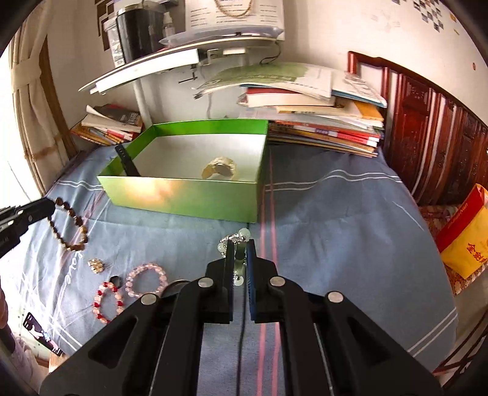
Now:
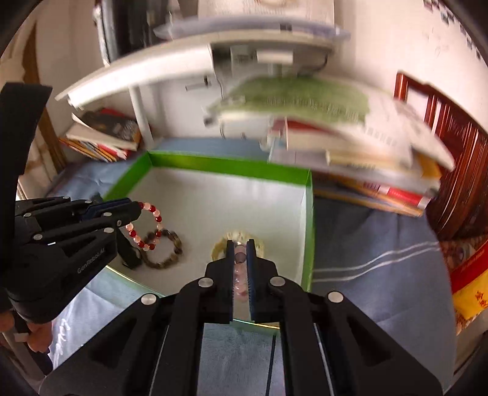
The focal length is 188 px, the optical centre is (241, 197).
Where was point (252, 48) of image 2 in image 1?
[219, 47]
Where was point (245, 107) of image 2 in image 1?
[219, 83]
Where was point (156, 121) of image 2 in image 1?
[155, 111]
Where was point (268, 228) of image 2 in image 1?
[241, 163]
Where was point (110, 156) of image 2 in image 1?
[118, 139]
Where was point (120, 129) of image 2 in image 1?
[126, 119]
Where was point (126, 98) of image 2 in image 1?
[131, 93]
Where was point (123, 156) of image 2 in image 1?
[130, 138]
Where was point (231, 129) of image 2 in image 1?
[216, 113]
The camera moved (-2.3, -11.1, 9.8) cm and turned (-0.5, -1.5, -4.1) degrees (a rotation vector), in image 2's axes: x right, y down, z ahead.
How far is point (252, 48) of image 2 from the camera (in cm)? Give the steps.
Match in image 1: (219, 47)
Lens distortion: too large to triangulate
Estimated depth ≈ 13.6 cm
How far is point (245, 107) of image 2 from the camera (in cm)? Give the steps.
Match in image 1: (219, 83)
Lens distortion: too large to triangulate
Estimated depth ≈ 20.6 cm
